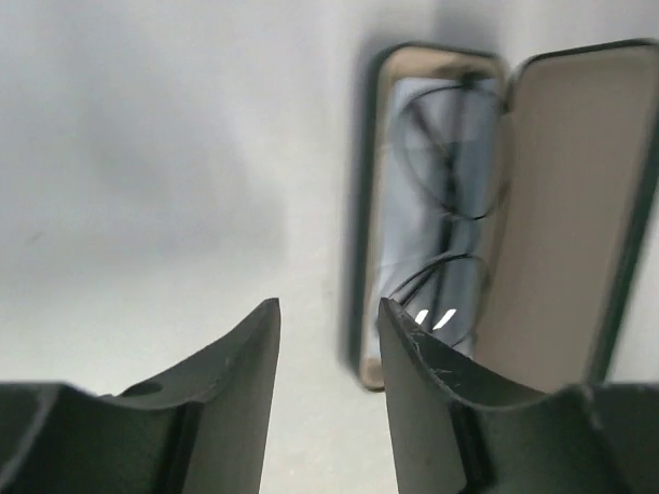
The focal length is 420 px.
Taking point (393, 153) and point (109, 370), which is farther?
point (393, 153)

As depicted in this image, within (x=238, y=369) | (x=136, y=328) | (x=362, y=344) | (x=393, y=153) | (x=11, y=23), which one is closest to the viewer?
(x=238, y=369)

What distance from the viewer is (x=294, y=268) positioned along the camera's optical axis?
18.8 centimetres

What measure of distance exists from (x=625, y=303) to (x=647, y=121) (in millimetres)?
65

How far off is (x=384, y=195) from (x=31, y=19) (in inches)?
5.58

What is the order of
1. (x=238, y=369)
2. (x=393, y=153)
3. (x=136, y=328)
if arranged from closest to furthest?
(x=238, y=369), (x=136, y=328), (x=393, y=153)

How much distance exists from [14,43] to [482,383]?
159 millimetres

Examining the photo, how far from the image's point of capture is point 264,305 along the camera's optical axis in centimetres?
13.6

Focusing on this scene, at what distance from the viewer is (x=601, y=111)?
0.154m

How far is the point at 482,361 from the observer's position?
9.01 inches

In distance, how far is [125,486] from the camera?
4.7 centimetres

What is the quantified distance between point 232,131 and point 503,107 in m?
0.126

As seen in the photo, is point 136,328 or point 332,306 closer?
point 136,328

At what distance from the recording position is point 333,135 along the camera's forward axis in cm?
17.8

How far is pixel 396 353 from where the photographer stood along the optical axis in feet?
0.357

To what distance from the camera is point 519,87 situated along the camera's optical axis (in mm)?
191

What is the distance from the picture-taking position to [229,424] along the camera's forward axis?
7.7 cm

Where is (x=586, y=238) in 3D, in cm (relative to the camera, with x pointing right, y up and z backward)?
(10.0, 0.3, -16.3)

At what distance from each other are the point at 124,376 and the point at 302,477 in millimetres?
113

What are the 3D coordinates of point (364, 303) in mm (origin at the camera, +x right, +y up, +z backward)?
(17, -28, -207)

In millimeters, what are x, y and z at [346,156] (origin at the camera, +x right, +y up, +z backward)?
(8, 39, -183)

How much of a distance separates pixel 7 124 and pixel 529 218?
0.203 m

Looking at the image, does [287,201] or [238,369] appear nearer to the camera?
[238,369]
